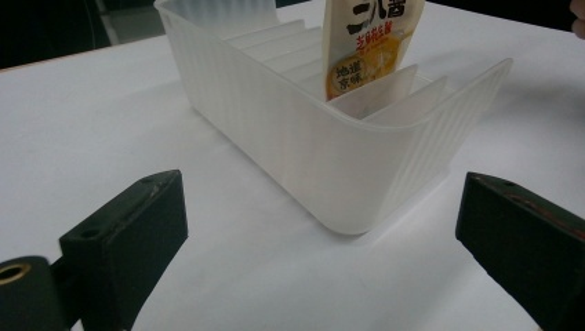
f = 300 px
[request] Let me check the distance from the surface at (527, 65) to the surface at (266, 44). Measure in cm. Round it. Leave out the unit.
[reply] 35
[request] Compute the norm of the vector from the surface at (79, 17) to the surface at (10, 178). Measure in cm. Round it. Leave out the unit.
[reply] 150
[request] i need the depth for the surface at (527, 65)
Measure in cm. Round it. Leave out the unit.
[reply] 38
